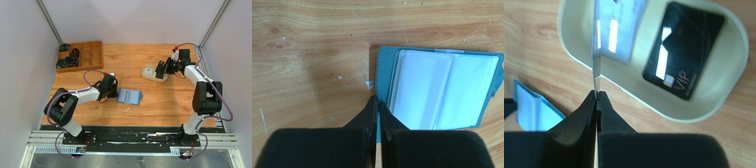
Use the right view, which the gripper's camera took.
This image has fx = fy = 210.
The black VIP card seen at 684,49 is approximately 5.2 cm in width.
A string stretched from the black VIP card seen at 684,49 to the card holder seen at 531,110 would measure 28.5 cm.
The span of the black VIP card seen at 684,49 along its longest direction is 8.5 cm.
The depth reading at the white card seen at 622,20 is 23.7 cm.
